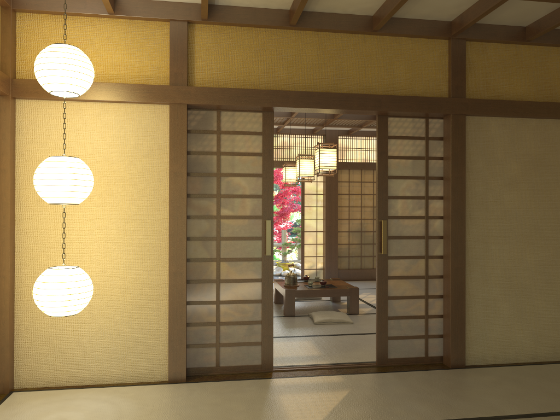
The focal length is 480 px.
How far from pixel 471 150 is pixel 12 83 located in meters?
3.82

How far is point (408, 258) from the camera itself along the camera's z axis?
14.4 feet

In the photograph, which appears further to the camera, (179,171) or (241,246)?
(241,246)

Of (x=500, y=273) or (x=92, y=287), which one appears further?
(x=500, y=273)

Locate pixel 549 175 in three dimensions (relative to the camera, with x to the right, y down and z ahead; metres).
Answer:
(2.49, -0.32, 4.47)

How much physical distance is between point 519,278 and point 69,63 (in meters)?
4.07

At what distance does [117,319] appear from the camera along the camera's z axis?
3851 millimetres

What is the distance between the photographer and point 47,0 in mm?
3716

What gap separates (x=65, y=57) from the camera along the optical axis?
3.00 meters

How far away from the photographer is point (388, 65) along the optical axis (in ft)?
13.9

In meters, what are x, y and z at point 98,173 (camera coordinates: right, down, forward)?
(-1.43, -0.29, 3.84)

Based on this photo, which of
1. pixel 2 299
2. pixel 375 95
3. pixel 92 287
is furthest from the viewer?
pixel 375 95

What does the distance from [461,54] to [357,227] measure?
18.8 ft

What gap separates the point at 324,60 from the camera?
4.13 m

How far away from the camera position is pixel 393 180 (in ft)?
14.3

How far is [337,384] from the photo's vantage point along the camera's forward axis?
3.82m

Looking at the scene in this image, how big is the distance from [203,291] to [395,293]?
5.61ft

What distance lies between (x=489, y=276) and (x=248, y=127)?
2532mm

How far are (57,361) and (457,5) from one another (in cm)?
426

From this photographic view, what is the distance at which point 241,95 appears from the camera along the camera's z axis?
3950 mm

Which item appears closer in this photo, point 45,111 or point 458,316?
point 45,111

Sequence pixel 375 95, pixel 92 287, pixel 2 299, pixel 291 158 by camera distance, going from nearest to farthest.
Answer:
pixel 92 287 → pixel 2 299 → pixel 375 95 → pixel 291 158

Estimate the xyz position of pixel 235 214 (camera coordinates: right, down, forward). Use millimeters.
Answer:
(-380, 35, 4134)
